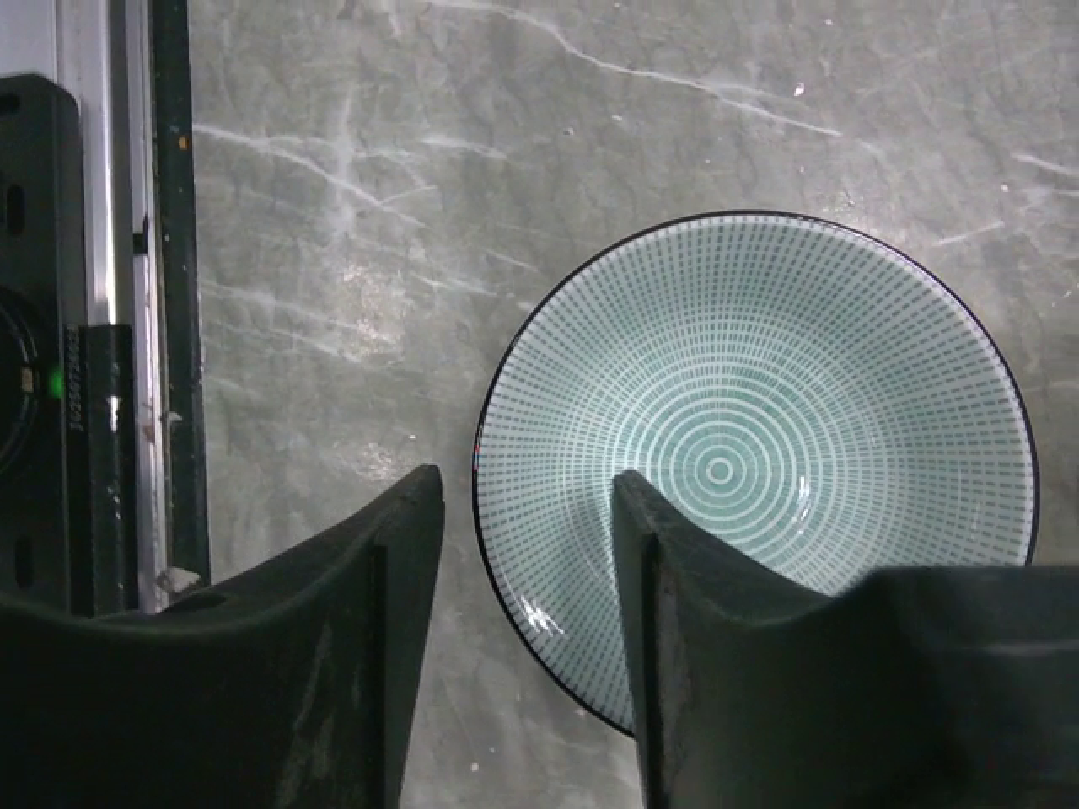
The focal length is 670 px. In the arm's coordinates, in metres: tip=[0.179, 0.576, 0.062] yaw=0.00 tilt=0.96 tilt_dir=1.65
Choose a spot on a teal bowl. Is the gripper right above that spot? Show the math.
Teal bowl: at (796, 383)
Where the gripper would land: (542, 473)
Offset right in the image ≈ 0.063 m
Offset up in the image ≈ 0.022 m
Image right, in the arm's axes = (cos(yaw), sin(yaw)) = (cos(0.00), sin(0.00)) = (1.000, 0.000)
Image up, in the arm's axes = (-sin(yaw), cos(yaw)) = (0.000, 1.000)
Move = offset right · image right + offset up · image up = 0.063 · (1.000, 0.000) + 0.022 · (0.000, 1.000) = (0.063, 0.022) m
Goal = tip + move = (0.179, 0.576) + (0.063, 0.022) = (0.242, 0.598) m
Distance to move = √(0.063² + 0.022²) = 0.067 m
Lined up (within 0.02 m)? 0.067 ≥ 0.02, so no
